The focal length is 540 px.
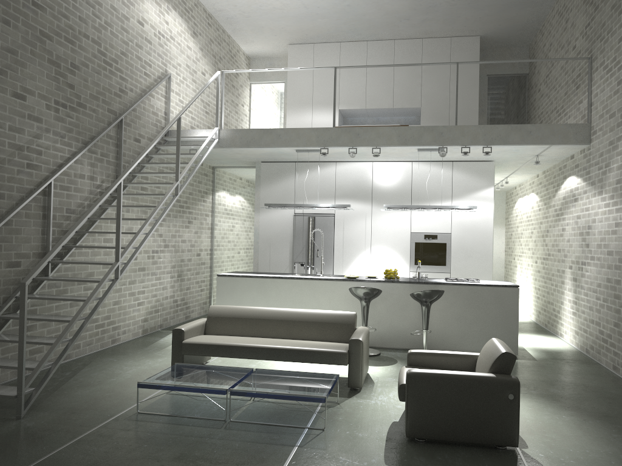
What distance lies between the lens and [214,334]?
21.0ft

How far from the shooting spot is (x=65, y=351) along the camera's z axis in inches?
197

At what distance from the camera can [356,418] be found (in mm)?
4641

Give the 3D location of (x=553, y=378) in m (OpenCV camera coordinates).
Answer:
(2.79, 1.69, 6.22)

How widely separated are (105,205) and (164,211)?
750 mm

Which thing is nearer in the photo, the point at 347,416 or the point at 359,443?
the point at 359,443

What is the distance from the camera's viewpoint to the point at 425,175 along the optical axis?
9.56 metres

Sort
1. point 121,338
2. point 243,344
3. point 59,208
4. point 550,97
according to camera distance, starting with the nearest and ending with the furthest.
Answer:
point 243,344 < point 59,208 < point 121,338 < point 550,97

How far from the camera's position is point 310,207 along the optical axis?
28.9 feet

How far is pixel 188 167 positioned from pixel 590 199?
5.70m

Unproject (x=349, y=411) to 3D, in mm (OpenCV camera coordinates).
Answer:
(346, 1605, 4834)

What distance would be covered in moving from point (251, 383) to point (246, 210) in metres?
6.41

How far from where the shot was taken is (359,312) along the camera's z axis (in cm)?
784

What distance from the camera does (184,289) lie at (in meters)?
9.76

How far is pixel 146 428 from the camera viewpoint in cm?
428

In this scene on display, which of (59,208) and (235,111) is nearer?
(59,208)

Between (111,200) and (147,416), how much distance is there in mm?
3668

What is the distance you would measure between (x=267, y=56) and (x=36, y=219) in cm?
856

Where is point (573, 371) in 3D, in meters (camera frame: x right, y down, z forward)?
(3.24, 1.70, 6.64)

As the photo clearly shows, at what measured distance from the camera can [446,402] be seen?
407 centimetres

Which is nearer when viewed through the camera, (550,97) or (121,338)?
(121,338)

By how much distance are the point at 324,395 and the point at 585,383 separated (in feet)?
11.1

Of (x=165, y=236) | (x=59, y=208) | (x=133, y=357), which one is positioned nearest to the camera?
(x=59, y=208)
